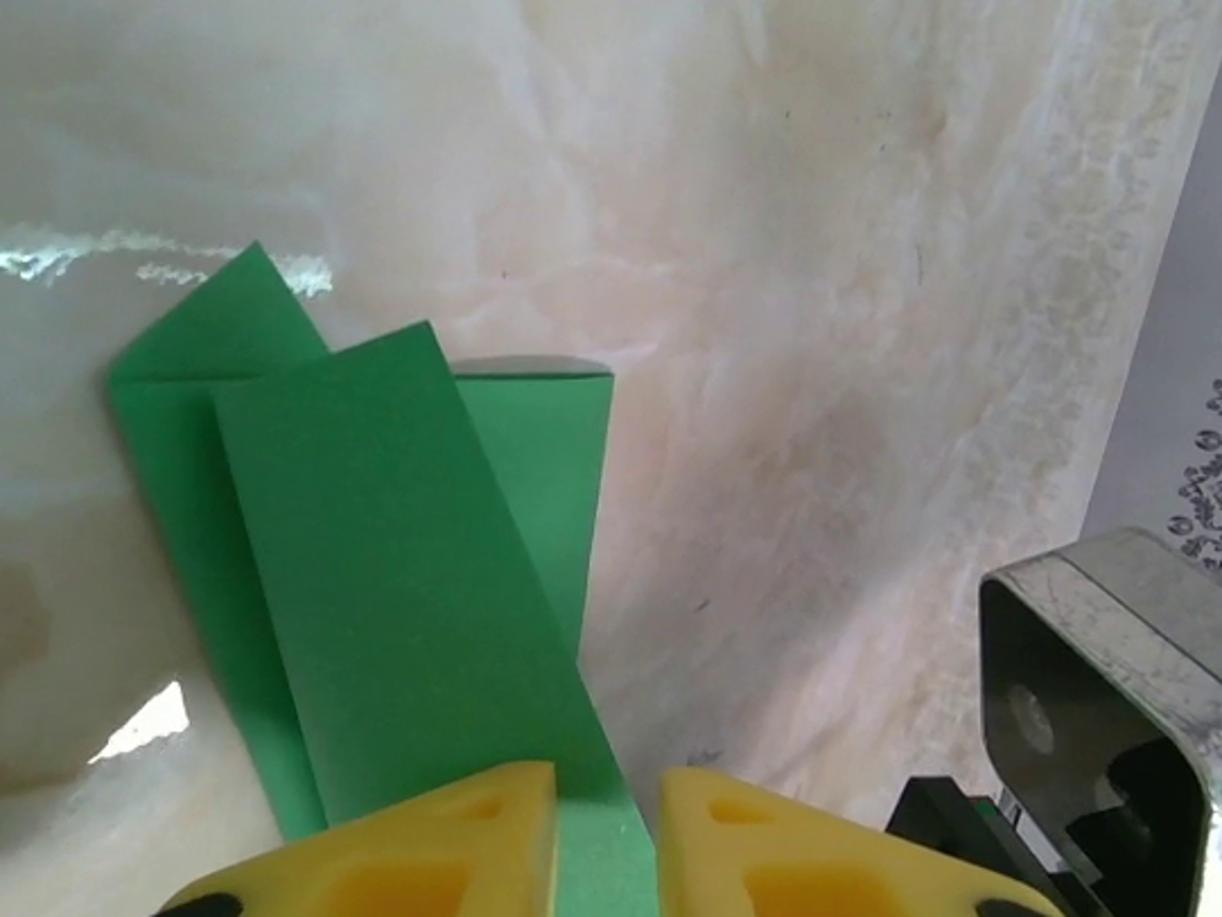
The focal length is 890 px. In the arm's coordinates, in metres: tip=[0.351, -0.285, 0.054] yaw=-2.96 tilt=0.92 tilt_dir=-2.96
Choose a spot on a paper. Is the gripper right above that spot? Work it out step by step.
Paper: at (391, 563)
Going straight down, the gripper lands at: (609, 806)
Error right in the image ≈ -0.008 m
Error up in the image ≈ 0.026 m
Image right, in the arm's axes = (cos(yaw), sin(yaw)) = (cos(-2.96), sin(-2.96)) = (-0.984, -0.181)
Image up, in the arm's axes = (-sin(yaw), cos(yaw)) = (0.181, -0.984)
Move = error right × image right + error up × image up = -0.008 × (-0.984, -0.181) + 0.026 × (0.181, -0.984) = (0.013, -0.024) m
Goal = tip + move = (0.351, -0.285) + (0.013, -0.024) = (0.364, -0.309) m
Length of the move = √(0.013² + (-0.024)²) = 0.027 m
Lined up (within 0.02 m)? 0.027 ≥ 0.02, so no
